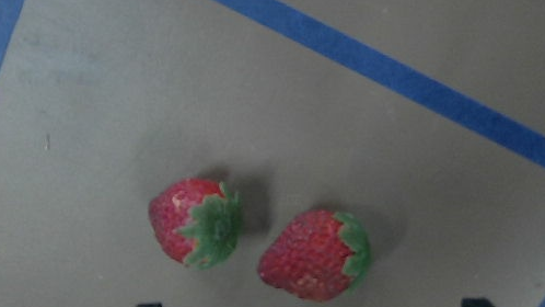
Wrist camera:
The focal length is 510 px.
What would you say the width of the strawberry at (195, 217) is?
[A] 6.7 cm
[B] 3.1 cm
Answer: B
